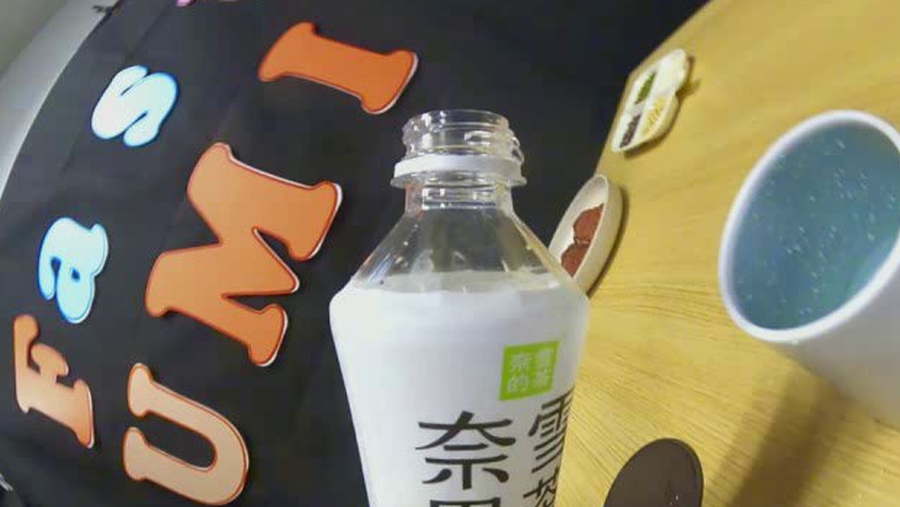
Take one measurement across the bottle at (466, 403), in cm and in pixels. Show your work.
Real size ≈ 4.7 cm
Edge pixels: (345, 386), (568, 419)
Apparent size = √((568 - 345)² + (419 - 386)²) = 225 px
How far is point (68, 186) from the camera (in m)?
0.741
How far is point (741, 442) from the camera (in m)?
0.156
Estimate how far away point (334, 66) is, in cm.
71.7
